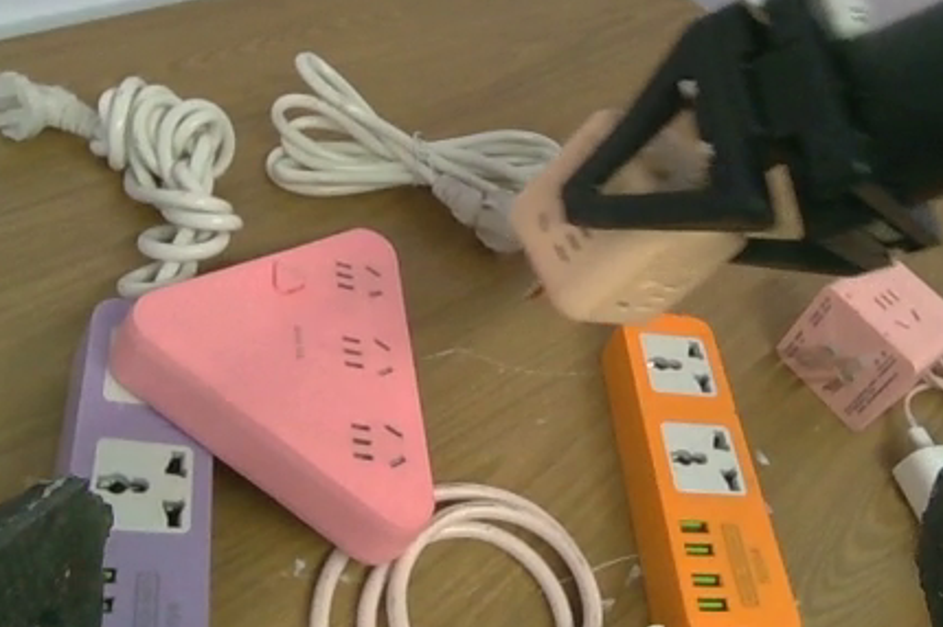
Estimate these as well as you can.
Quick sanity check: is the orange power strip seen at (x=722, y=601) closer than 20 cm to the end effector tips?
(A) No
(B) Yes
(A) No

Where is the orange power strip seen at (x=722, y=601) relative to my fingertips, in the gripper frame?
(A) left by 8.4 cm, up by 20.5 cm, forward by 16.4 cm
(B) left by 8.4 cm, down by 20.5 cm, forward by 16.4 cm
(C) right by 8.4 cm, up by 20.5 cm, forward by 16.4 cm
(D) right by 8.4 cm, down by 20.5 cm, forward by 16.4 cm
(D) right by 8.4 cm, down by 20.5 cm, forward by 16.4 cm

